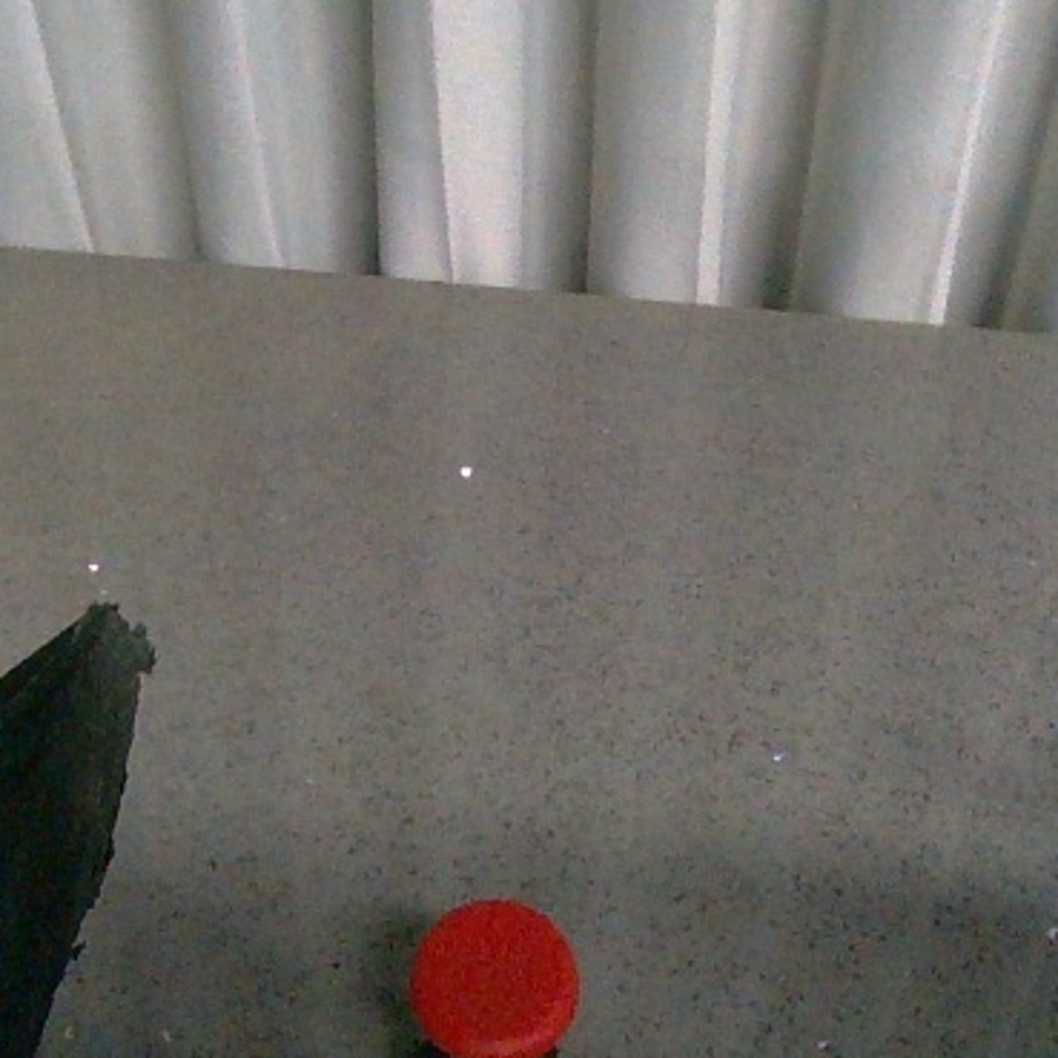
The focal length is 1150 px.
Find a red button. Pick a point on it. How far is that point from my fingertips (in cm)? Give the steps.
Where the fingertips would meet: pixel (587, 651), depth ≈ 10.2 cm
Red button: pixel (497, 984), depth ≈ 25.6 cm
Ahead = object depth − fingertip depth = 25.6 − 10.2 = 15.4 cm
Right of the fingertips ≈ -0.7 cm
Down from the fingertips ≈ 10.8 cm
Distance = √(ahead² + right² + down²) = √(15.4² + (-0.7)² + 10.8²) = 18.8 cm
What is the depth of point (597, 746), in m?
0.40
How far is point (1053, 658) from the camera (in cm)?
43.9
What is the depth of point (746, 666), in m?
0.44
